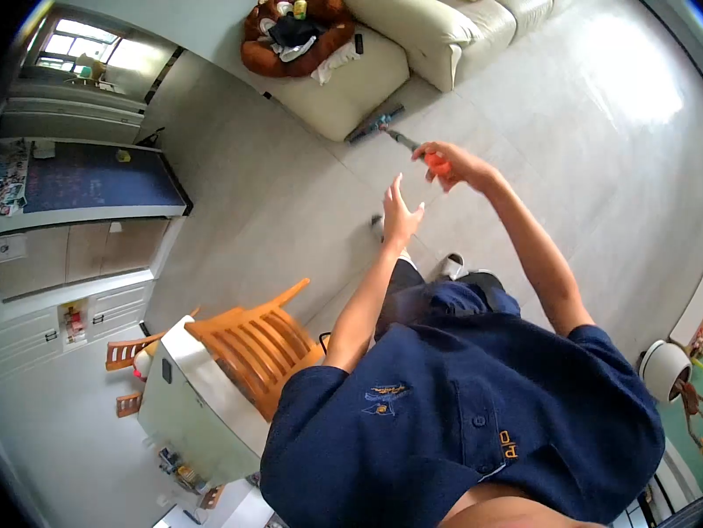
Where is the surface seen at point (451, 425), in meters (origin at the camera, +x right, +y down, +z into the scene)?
(0.090, 0.147, 0.203)

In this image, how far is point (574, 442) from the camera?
0.13 meters

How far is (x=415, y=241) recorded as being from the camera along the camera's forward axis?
1532 mm

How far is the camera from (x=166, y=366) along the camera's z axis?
1.22 meters

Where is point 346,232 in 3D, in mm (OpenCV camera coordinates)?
(-30, -187, 1628)

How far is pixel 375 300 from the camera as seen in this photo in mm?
514

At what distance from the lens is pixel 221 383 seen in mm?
1287

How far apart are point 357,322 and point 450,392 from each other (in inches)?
9.55

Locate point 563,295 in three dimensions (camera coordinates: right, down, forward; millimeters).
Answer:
(315, 44, 309)

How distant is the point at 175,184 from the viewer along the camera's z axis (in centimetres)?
190.2

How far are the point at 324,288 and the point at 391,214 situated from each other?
112.9 cm

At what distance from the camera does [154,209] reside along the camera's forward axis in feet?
6.05

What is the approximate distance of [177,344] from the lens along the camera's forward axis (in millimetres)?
1257

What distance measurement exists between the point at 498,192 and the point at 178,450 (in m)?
2.44

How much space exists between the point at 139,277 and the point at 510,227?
3390 mm

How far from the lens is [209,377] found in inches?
50.22

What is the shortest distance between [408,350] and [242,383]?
2.221 ft
